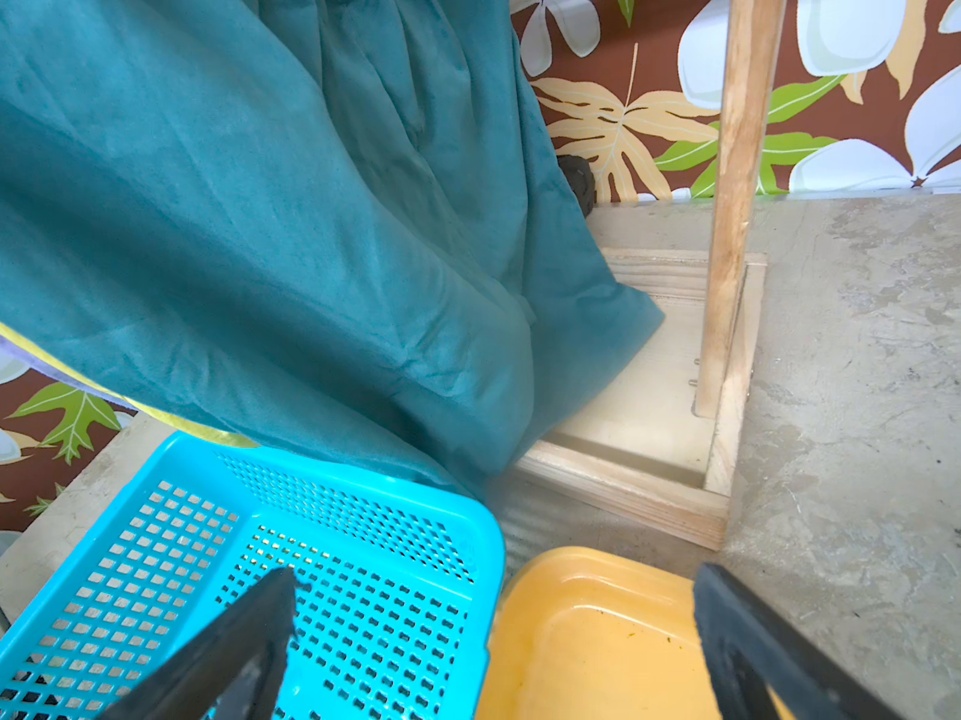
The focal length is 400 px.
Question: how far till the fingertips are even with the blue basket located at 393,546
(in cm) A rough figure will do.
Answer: 16 cm

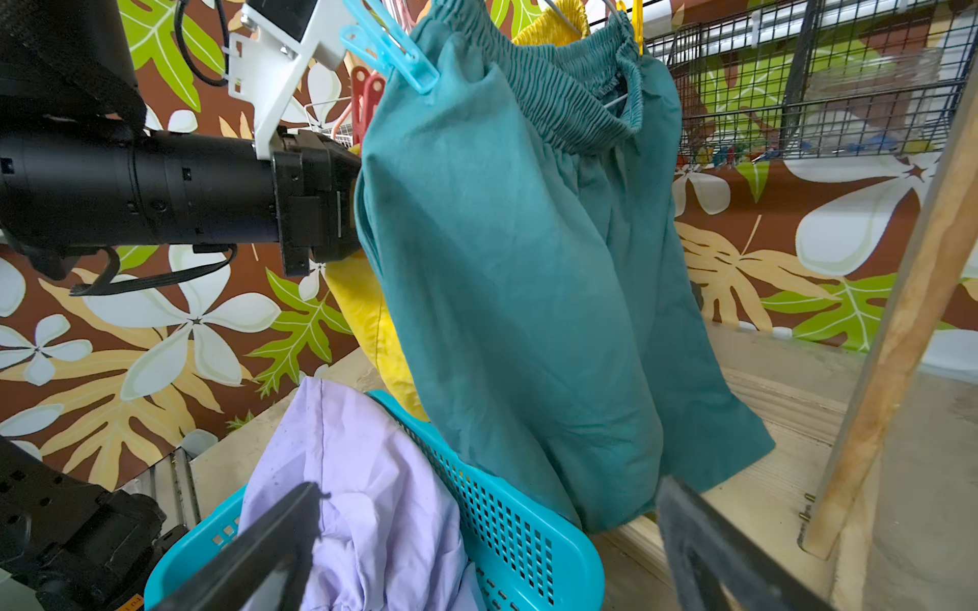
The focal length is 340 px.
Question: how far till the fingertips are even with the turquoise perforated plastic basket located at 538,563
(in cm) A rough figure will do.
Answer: 10 cm

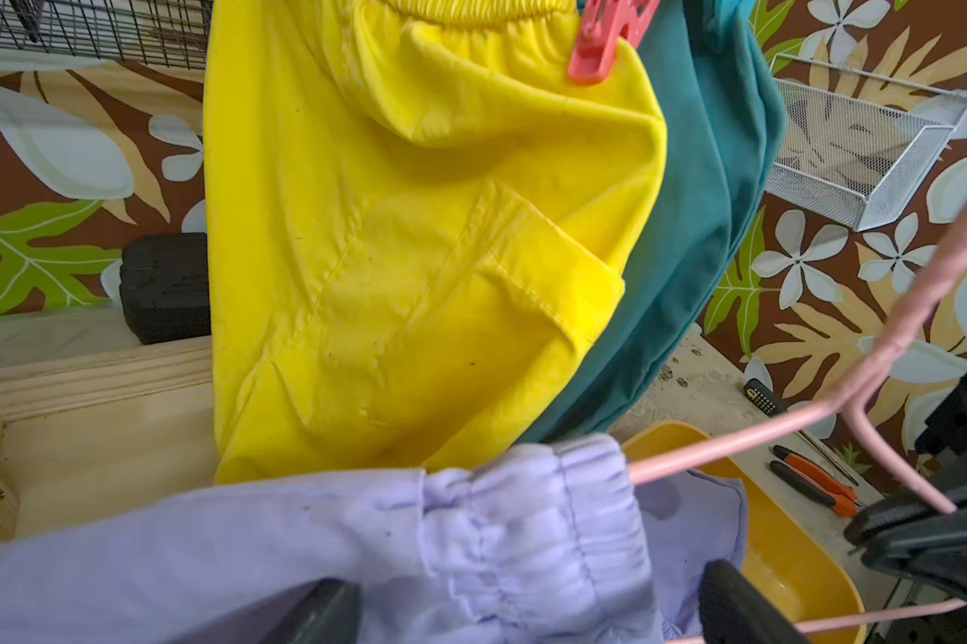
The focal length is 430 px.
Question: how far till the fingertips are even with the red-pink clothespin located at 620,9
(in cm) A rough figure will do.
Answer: 10 cm

